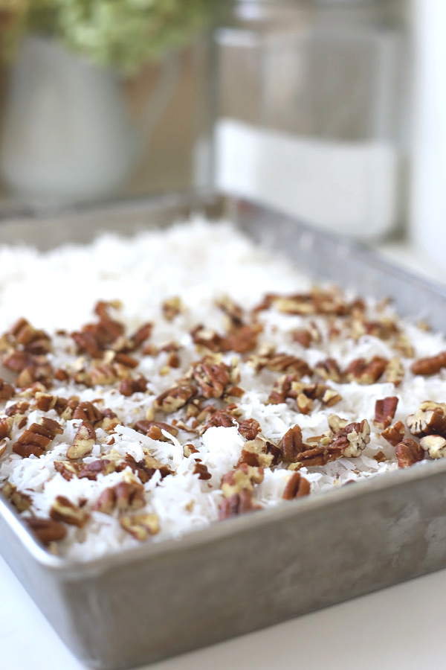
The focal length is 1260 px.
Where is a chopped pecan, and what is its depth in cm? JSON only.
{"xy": [37, 438], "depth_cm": 48.1}
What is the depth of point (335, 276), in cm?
67.5
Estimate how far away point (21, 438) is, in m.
0.480
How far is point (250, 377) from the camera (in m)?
0.542
